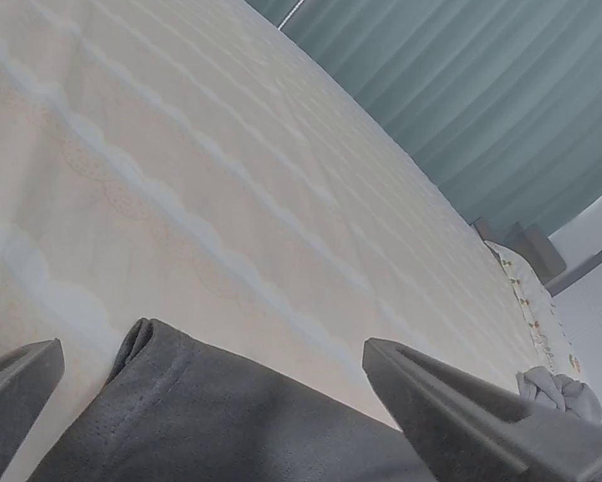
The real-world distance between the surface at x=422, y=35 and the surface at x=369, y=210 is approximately 111.1 centimetres.
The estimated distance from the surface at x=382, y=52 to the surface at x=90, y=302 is 137.0 centimetres.
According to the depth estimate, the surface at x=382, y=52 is 117.4 centimetres from the camera.
